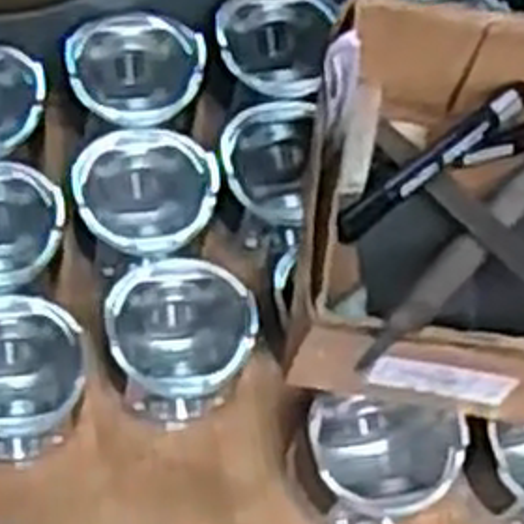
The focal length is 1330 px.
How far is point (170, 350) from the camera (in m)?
0.739
